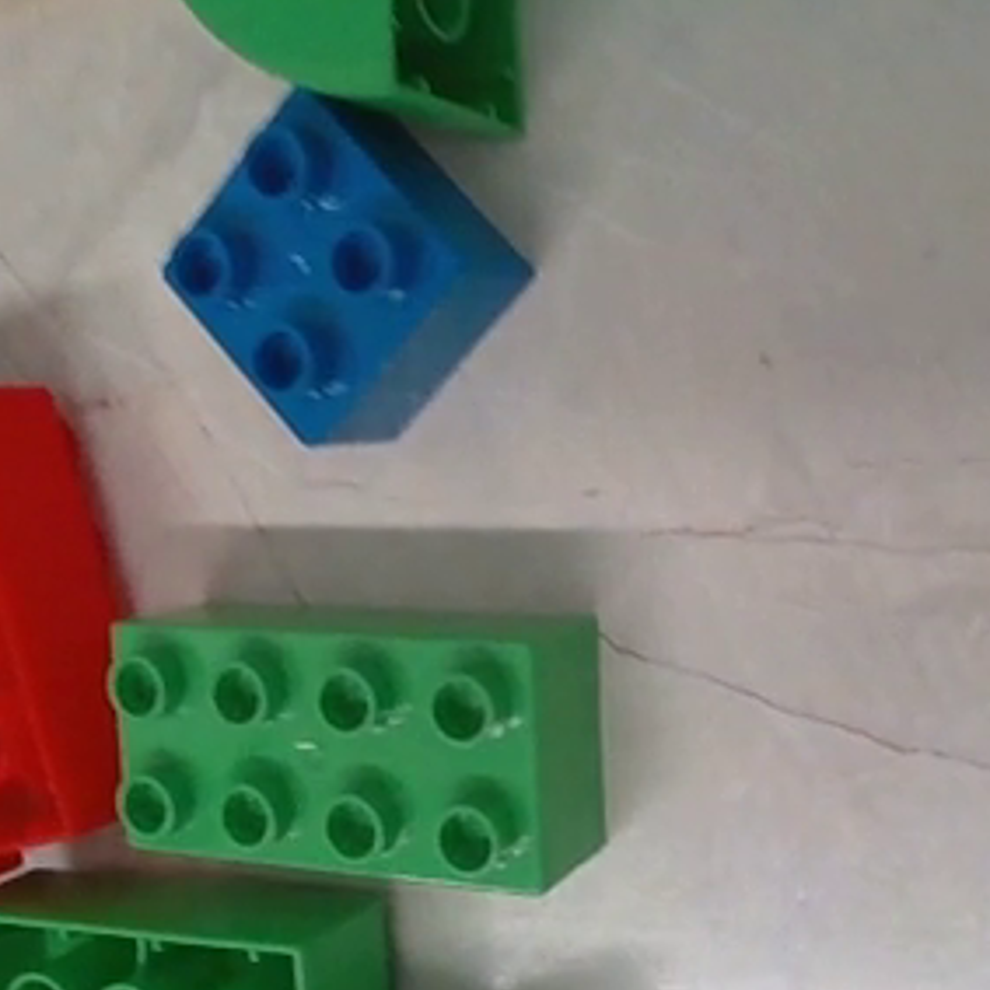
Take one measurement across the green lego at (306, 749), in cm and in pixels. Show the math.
True size ~ 6.6 cm
Edge pixels: (122, 746), (598, 756)
Size in the image = sqrt((598 - 122)**2 + (756 - 746)**2) = 476 px
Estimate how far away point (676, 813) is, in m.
0.179
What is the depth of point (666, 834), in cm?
18.0
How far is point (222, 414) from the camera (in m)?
0.197
